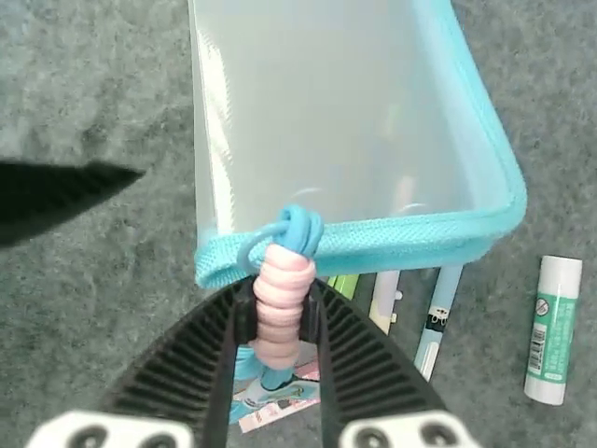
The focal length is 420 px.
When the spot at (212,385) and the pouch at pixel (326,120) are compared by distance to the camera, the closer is the spot at (212,385).
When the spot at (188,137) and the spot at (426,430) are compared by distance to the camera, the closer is the spot at (426,430).
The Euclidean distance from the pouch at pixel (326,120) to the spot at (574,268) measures 6.3 in.
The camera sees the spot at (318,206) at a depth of 9.1 in.
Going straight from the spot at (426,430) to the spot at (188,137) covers 7.8 in.
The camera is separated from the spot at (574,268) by 9.3 in.
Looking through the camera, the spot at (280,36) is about 9.3 in away.
